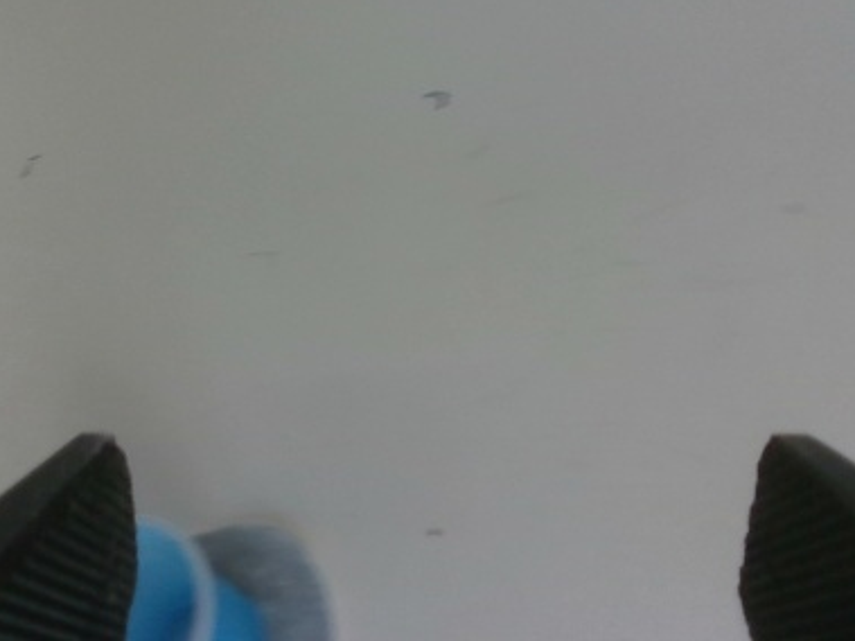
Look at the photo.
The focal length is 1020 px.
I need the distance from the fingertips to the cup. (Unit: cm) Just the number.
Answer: 26.4
